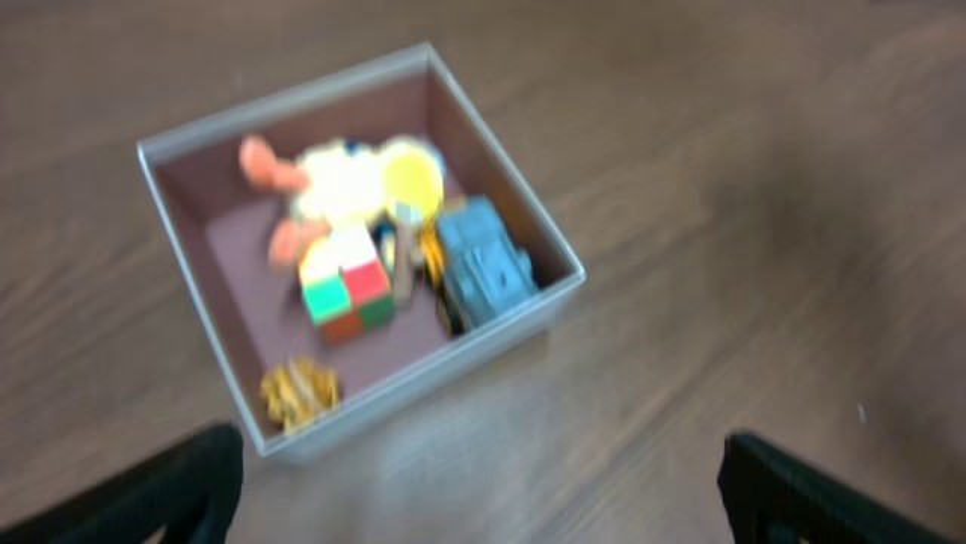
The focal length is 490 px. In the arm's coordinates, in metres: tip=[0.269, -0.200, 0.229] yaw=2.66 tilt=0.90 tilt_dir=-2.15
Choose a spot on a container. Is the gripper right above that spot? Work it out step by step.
Container: pixel (452, 360)
Going straight down, the gripper lands at: (433, 485)
Gap right in the picture ≈ 0.003 m
Gap up in the picture ≈ 0.060 m
Picture right, in the arm's axes = (cos(yaw), sin(yaw)) = (cos(2.66), sin(2.66)) = (-0.886, 0.463)
Picture up, in the arm's axes = (-sin(yaw), cos(yaw)) = (-0.463, -0.886)
Move = gap right × picture right + gap up × picture up = 0.003 × (-0.886, 0.463) + 0.060 × (-0.463, -0.886) = (-0.030, -0.052) m
Target = tip + move = (0.269, -0.200) + (-0.030, -0.052) = (0.239, -0.252) m
Distance to move = √((-0.030)² + (-0.052)²) = 0.060 m
Lined up (within 0.02 m)? 0.060 ≥ 0.02, so no
